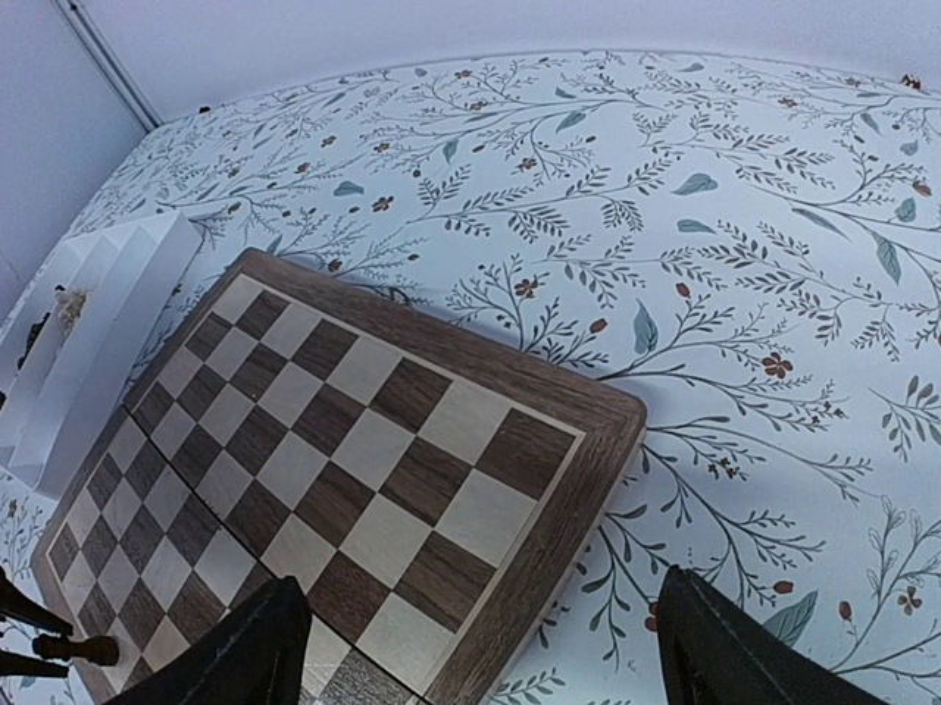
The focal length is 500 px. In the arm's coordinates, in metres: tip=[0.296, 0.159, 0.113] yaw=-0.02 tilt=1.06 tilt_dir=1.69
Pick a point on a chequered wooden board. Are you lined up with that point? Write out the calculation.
Chequered wooden board: at (299, 447)
Going straight down, the gripper lands at: (539, 624)
Error right in the picture: about -0.106 m
Error up in the picture: about 0.081 m
Picture right, in the arm's axes = (cos(yaw), sin(yaw)) = (cos(-0.02), sin(-0.02)) = (1.000, -0.020)
Picture up, in the arm's axes = (-sin(yaw), cos(yaw)) = (0.020, 1.000)
Move = error right * picture right + error up * picture up = -0.106 * (1.000, -0.020) + 0.081 * (0.020, 1.000) = (-0.104, 0.083) m
Goal = tip + move = (0.296, 0.159) + (-0.104, 0.083) = (0.192, 0.242) m
Distance to move = sqrt((-0.104)^2 + 0.083^2) = 0.133 m
Lined up (within 0.02 m)? 0.133 >= 0.02, so no
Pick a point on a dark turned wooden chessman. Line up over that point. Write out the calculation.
Dark turned wooden chessman: at (106, 645)
Going straight down, the gripper lands at: (539, 624)
Error right in the picture: about -0.219 m
Error up in the picture: about -0.030 m
Picture right, in the arm's axes = (cos(yaw), sin(yaw)) = (cos(-0.02), sin(-0.02)) = (1.000, -0.020)
Picture up, in the arm's axes = (-sin(yaw), cos(yaw)) = (0.020, 1.000)
Move = error right * picture right + error up * picture up = -0.219 * (1.000, -0.020) + (-0.030) * (0.020, 1.000) = (-0.220, -0.026) m
Goal = tip + move = (0.296, 0.159) + (-0.220, -0.026) = (0.076, 0.133) m
Distance to move = sqrt((-0.220)^2 + (-0.026)^2) = 0.222 m
Lined up before the move (within 0.02 m)? 0.222 >= 0.02, so no
